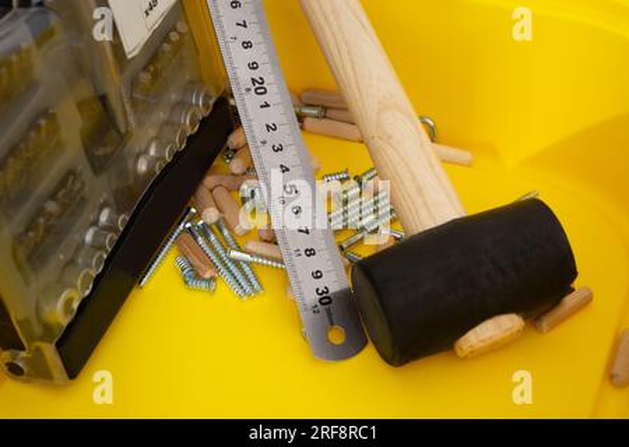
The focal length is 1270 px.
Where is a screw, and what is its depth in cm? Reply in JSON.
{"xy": [167, 246], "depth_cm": 62.1}
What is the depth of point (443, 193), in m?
0.538
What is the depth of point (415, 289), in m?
0.512
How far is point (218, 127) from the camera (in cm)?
64.6
